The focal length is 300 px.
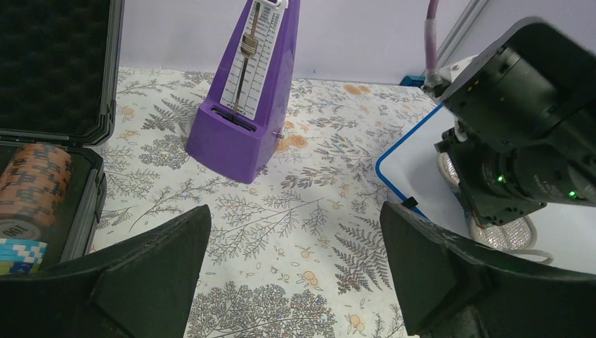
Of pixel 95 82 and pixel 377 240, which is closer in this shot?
pixel 95 82

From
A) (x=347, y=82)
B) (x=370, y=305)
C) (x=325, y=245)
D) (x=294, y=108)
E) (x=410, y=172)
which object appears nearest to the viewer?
(x=370, y=305)

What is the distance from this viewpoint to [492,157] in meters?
0.241

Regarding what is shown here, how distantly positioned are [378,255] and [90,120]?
32.9 centimetres

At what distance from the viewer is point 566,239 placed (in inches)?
13.83

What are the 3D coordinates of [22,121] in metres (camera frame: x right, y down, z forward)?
(-0.237, -0.043, 0.255)

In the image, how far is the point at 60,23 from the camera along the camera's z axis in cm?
27.0

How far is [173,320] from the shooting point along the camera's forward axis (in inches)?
4.14

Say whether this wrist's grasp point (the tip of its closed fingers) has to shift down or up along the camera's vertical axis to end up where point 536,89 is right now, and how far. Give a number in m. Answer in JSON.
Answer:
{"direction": "up", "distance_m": 0.066}

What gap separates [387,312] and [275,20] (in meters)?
0.304

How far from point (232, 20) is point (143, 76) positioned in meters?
0.168

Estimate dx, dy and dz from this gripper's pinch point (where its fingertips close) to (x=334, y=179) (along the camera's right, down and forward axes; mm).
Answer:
(51, -9, 274)

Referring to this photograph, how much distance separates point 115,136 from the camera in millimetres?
346

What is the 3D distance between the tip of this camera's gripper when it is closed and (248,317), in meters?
0.158

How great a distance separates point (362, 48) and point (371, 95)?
10.3 centimetres

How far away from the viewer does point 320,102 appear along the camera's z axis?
1.846 ft

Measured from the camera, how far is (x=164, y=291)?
0.320ft

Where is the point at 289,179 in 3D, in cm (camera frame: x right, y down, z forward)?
(-1.3, 1.0, 39.2)

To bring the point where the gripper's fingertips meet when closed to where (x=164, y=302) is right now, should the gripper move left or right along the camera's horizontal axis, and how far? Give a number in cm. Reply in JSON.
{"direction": "left", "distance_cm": 4.2}

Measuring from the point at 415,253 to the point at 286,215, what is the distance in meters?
0.252

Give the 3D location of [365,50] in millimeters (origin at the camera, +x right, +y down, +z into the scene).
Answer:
(146, -268, 664)

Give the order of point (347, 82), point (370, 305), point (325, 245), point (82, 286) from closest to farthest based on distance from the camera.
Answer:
point (82, 286) < point (370, 305) < point (325, 245) < point (347, 82)

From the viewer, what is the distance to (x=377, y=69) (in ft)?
2.386

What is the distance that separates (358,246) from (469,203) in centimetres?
12.7

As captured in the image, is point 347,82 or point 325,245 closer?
point 325,245

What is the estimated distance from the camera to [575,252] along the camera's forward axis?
0.346 metres

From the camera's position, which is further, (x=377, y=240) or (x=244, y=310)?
(x=377, y=240)
